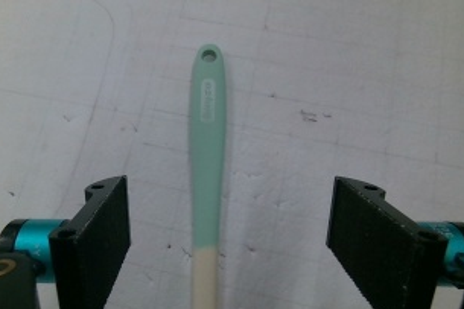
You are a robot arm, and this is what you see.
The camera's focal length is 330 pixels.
Prompt: Measure the handle seen at (207,127) for me, longest side.
Response: approx. 0.107 meters

Prompt: Quick one: depth of the handle seen at (207,127)?
Response: approx. 0.168 meters

Prompt: I'm about to grab the handle seen at (207,127). How wide is it?
Response: approx. 0.017 meters

